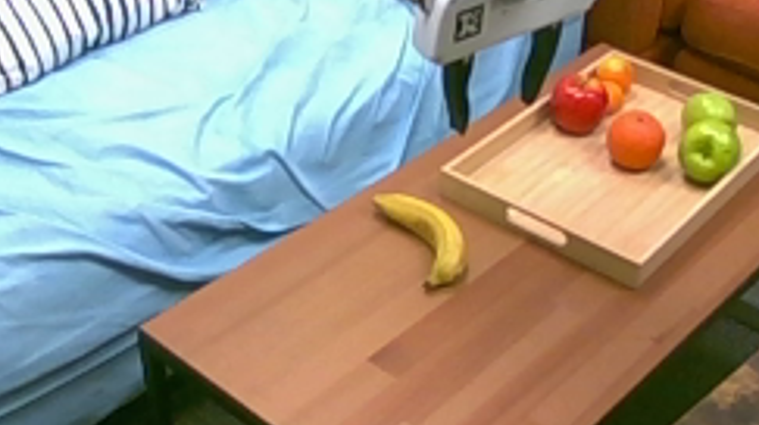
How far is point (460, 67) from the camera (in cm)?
112.2
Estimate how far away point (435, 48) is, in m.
1.078
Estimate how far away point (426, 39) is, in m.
1.082
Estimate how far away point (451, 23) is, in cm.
107.2
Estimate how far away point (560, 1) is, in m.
1.149
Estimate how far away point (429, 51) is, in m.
1.084
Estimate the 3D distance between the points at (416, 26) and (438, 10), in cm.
3.5
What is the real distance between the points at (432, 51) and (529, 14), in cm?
11.0
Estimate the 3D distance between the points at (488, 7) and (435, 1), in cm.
5.8
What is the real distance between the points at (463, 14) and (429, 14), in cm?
3.2
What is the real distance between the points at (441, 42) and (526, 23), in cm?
10.1
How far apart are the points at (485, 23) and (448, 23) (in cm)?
4.7
